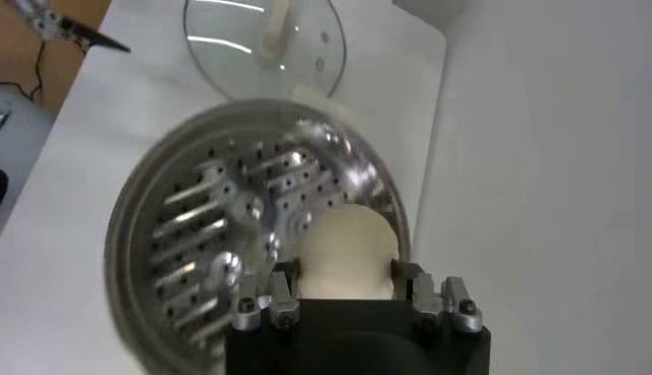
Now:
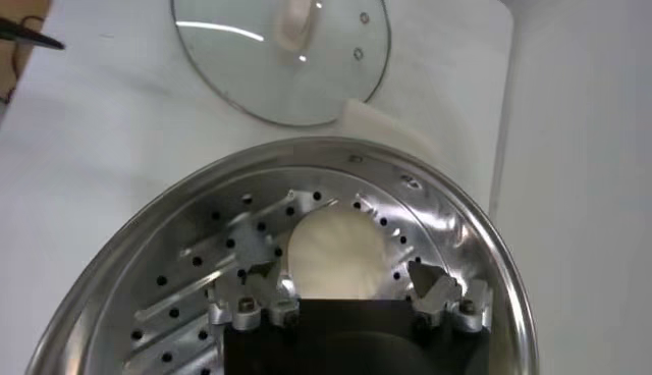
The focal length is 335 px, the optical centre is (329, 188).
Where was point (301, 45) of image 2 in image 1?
[277, 55]
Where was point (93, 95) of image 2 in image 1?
[125, 84]
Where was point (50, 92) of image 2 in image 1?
[96, 80]
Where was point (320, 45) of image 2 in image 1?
[291, 55]
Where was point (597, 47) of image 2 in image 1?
[493, 65]
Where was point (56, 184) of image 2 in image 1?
[97, 145]
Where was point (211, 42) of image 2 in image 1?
[211, 50]
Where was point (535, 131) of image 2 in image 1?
[455, 126]
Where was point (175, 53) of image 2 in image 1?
[185, 57]
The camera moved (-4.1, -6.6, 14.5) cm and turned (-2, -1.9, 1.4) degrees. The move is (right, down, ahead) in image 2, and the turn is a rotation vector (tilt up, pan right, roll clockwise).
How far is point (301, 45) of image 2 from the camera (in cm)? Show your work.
Match in image 1: (277, 55)
Lens distortion: small
Corrected for the turn = (277, 55) rotated by (2, 1.9, -1.4) degrees = (284, 43)
Parallax in x = 284 − 301 = -17 px
Pixels from centre = 284 − 329 = -45 px
Depth = (focal length × move right − pixels from centre × move ahead) ÷ parallax = (335 × (-4.1) − (-45) × 14.5) ÷ (-17) = (-1373.5 − (-652.5)) ÷ (-17) = -721 ÷ (-17) = 42.4 cm
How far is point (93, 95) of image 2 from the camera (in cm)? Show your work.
Match in image 1: (125, 84)
Lens distortion: small
Corrected for the turn = (125, 84) rotated by (2, 1.9, -1.4) degrees = (135, 78)
Parallax in x = 135 − 93 = 42 px
Pixels from centre = 135 − 329 = -194 px
Depth = (focal length × move right − pixels from centre × move ahead) ÷ parallax = (335 × (-4.1) − (-194) × 14.5) ÷ 42 = (-1373.5 − (-2813)) ÷ 42 = 1439.5 ÷ 42 = 34.3 cm
